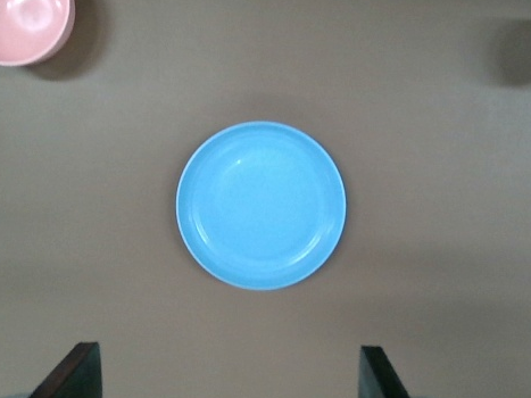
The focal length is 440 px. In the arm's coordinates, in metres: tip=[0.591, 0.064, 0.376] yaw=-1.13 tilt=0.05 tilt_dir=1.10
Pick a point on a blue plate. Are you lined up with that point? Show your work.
Blue plate: pixel (262, 199)
Spot straight below the gripper: (260, 221)
Offset right in the image ≈ 0.003 m
Offset up in the image ≈ 0.026 m
Image right, in the arm's axes = (cos(yaw), sin(yaw)) = (cos(-1.13), sin(-1.13)) = (0.427, -0.904)
Image up, in the arm's axes = (-sin(yaw), cos(yaw)) = (0.904, 0.427)
Move = offset right × image right + offset up × image up = 0.003 × (0.427, -0.904) + 0.026 × (0.904, 0.427) = (0.025, 0.008) m
Goal = tip + move = (0.591, 0.064) + (0.025, 0.008) = (0.616, 0.072) m
Distance to move = √(0.025² + 0.008²) = 0.026 m
Lined up (within 0.02 m)? 0.026 ≥ 0.02, so no
